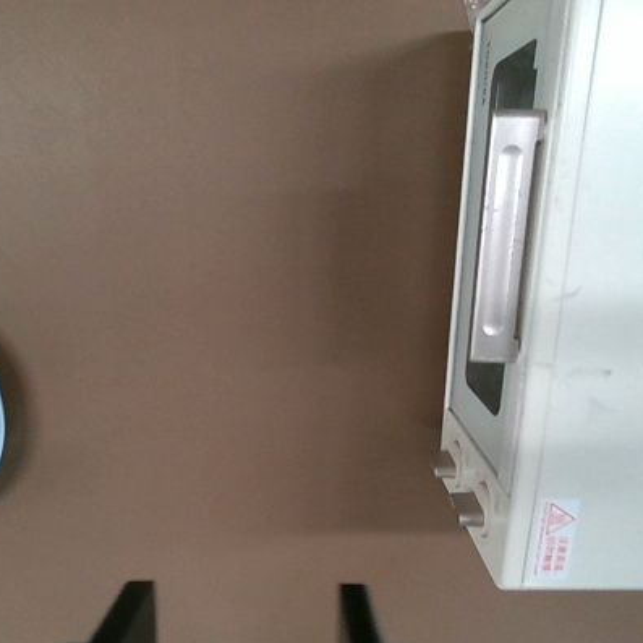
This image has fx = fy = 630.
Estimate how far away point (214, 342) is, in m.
0.545
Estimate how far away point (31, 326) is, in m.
0.536
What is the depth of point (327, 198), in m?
0.510
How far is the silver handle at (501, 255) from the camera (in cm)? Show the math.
Physical size: about 13.2 cm
Edges: (489, 362), (518, 111)
Size in the image = sqrt((518 - 489)^2 + (362 - 111)^2) = 253 px
Depth = focal length * physical size / size in the image = 630 * 13.2 / 253 = 32.9 cm
